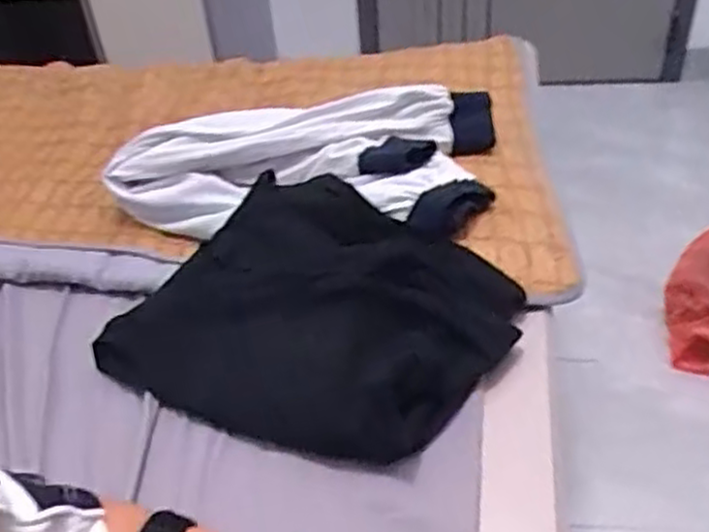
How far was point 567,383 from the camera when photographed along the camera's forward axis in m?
1.286

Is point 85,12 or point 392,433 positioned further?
point 85,12

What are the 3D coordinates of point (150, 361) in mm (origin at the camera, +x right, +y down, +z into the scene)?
(-190, 89, 684)

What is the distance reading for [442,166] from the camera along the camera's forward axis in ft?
2.777

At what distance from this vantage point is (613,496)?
1.144 metres

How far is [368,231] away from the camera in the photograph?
2.437 ft

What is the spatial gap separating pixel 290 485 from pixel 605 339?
3.072 feet

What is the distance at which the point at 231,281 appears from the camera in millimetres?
721

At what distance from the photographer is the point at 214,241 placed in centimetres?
75.8

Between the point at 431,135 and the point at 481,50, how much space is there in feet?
0.962

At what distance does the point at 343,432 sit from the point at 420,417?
66mm

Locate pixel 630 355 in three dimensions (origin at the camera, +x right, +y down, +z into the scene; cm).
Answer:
(49.9, 16.1, 133.0)

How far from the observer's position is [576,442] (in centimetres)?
120.9

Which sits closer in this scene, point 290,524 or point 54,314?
point 290,524

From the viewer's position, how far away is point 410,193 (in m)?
0.771

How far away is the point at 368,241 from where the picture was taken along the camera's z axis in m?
0.731

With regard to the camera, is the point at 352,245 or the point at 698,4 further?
the point at 698,4

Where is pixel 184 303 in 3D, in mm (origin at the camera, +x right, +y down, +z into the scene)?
(-165, 37, 712)

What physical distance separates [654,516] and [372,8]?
221.6cm

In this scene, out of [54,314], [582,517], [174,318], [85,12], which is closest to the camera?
[174,318]

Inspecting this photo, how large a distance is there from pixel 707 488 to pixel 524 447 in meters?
0.656

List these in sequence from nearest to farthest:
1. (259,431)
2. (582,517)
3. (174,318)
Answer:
1. (259,431)
2. (174,318)
3. (582,517)

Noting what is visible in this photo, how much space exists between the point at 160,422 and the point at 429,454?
0.772 feet
